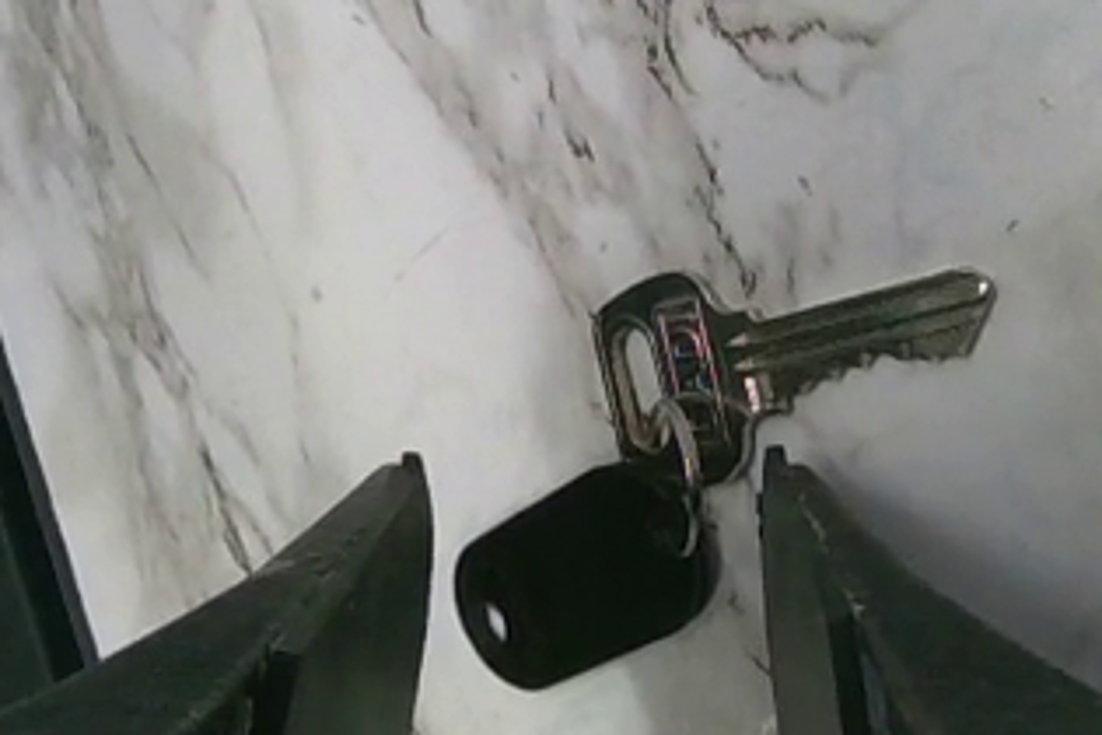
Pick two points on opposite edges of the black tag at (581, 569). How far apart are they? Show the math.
Actual span ≈ 2.1 cm
Endpoints: (546, 498), (622, 651)
Span in the image = √((622 − 546)² + (651 − 498)²) = 171 px
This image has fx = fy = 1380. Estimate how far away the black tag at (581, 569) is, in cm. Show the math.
Distance from the camera = focal length × actual span ÷ span in the image = 1380 × 2.1 ÷ 171 = 16.9 cm
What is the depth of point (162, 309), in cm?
23.9
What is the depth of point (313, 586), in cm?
10.7
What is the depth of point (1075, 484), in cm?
13.0
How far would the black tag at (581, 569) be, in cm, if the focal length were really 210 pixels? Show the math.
Distance from the camera = focal length × actual span ÷ span in the image = 210 × 2.1 ÷ 171 = 2.6 cm
